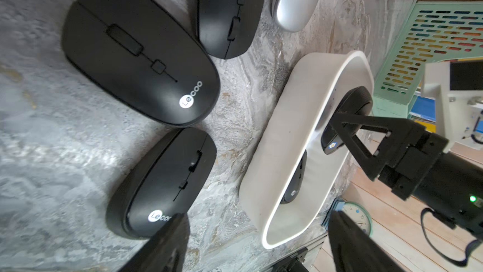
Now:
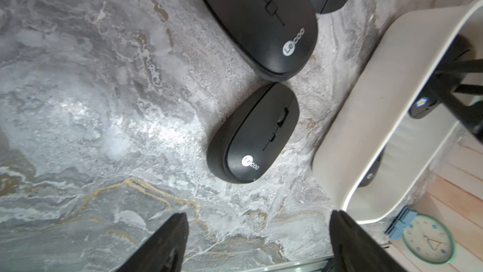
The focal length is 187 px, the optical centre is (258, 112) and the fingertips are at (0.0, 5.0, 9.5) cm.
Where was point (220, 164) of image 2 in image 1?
[122, 226]
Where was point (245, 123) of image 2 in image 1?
[148, 178]
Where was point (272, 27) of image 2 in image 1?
[162, 85]
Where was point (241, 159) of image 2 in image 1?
[147, 216]
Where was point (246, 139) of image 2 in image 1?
[152, 193]
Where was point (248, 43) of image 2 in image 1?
[138, 102]
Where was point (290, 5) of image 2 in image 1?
[180, 62]
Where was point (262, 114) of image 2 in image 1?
[169, 164]
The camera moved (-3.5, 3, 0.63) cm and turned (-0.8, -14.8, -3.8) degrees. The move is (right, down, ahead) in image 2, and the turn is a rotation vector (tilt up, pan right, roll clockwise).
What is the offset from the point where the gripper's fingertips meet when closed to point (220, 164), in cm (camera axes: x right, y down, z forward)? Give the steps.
Same point in image 1: (122, 226)
Lens distortion: small
Corrected for the turn = (122, 226) rotated by (0.8, 14.8, 3.8) degrees = (180, 201)
Disparity in x = 180 - 220 = -40 px
Pixels from centre = 180 - 258 = -78 px
Depth = (focal length * move right - pixels from centre * move ahead) / disparity = (187 * (-3.5) - (-78) * 0.63) / (-40) = (-654.5 - (-49.14)) / (-40) = -605.36 / (-40) = 15.1 cm
Right of the camera: about -3.0 cm
Down from the camera: about 3.9 cm
From the fingertips = (right, down, depth) - fingertips = (-3.0, 3.9, 15.1) - (0.0, 5.0, 9.5) = (-3.0, -1.1, 5.6) cm
Between the fingers? no
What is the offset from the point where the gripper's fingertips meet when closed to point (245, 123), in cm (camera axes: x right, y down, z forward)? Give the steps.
Same point in image 1: (148, 178)
Lens distortion: small
Corrected for the turn = (148, 178) rotated by (0.8, 14.8, 3.8) degrees = (202, 163)
Disparity in x = 202 - 245 = -43 px
Pixels from centre = 202 - 258 = -56 px
Depth = (focal length * move right - pixels from centre * move ahead) / disparity = (187 * (-3.5) - (-56) * 0.63) / (-43) = (-654.5 - (-35.28)) / (-43) = -619.22 / (-43) = 14.4 cm
Right of the camera = (x - centre x) * depth / focal length = (245 - 258) * 14.4 / 187 = -1.0 cm
Down from the camera = (y - centre y) * depth / focal length = (123 - 112) * 14.4 / 187 = 0.8 cm
From the fingertips = (right, down, depth) - fingertips = (-1.0, 0.8, 14.4) - (0.0, 5.0, 9.5) = (-1.0, -4.2, 4.9) cm
Between the fingers? no
